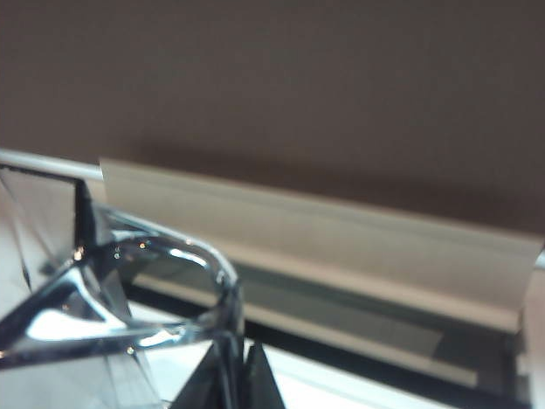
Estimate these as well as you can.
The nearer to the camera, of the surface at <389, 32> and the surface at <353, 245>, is the surface at <389, 32>.
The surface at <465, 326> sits 27.0 centimeters from the camera.
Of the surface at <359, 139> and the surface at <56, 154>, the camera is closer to the surface at <359, 139>.
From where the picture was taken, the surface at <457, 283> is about 28.6 centimeters away.
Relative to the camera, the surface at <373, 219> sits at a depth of 29.0 centimeters.
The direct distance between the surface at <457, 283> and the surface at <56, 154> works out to 43.1 centimeters.
